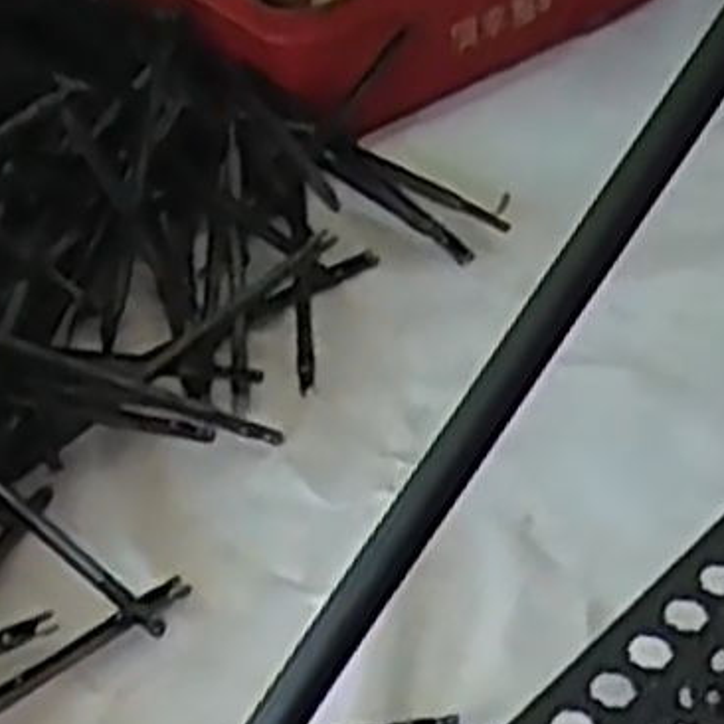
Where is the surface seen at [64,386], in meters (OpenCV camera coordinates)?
(-0.085, 0.007, 0.434)

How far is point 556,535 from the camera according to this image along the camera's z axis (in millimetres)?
431

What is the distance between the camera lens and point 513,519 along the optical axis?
1.441ft

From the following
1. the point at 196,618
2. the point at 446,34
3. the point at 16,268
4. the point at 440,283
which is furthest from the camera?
the point at 446,34

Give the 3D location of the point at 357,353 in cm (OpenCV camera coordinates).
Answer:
(-0.2, -0.3, 49.1)

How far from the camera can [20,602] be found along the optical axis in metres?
0.415

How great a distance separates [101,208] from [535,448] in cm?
16.1

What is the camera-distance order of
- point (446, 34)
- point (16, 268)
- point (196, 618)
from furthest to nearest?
point (446, 34)
point (16, 268)
point (196, 618)

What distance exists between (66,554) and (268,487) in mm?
65

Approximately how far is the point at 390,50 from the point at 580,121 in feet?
0.247

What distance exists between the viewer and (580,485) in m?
0.443

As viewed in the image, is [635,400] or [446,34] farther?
[446,34]

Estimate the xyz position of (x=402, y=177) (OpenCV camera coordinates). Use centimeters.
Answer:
(1.4, -6.4, 54.0)

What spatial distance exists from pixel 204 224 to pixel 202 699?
0.189m

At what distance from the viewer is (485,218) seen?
52.8 cm

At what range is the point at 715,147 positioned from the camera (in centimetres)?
55.8

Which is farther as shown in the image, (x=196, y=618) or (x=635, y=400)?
(x=635, y=400)

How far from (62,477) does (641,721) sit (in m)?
0.215

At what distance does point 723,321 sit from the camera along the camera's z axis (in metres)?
0.488

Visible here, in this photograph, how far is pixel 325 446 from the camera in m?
0.458

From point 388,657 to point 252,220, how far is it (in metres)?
0.174

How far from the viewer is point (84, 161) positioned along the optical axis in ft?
1.645
